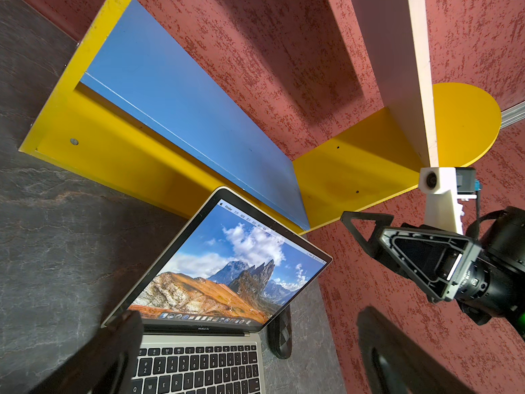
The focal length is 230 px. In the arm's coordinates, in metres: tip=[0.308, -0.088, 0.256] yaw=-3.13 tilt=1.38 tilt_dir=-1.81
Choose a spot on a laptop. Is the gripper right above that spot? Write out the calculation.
Laptop: pixel (236, 265)
Spot straight below the gripper: (30, 380)
Gap right in the image ≈ 0.126 m
Gap up in the image ≈ 0.116 m
Image right, in the arm's axes = (cos(yaw), sin(yaw)) = (cos(-3.13), sin(-3.13)) = (-1.000, -0.012)
Image up, in the arm's axes = (-sin(yaw), cos(yaw)) = (0.012, -1.000)
Move = gap right × image right + gap up × image up = 0.126 × (-1.000, -0.012) + 0.116 × (0.012, -1.000) = (-0.125, -0.118) m
Target = tip + move = (0.308, -0.088) + (-0.125, -0.118) = (0.183, -0.206) m
Length of the move = √((-0.125)² + (-0.118)²) = 0.172 m
Lined up (within 0.02 m)? 0.172 ≥ 0.02, so no
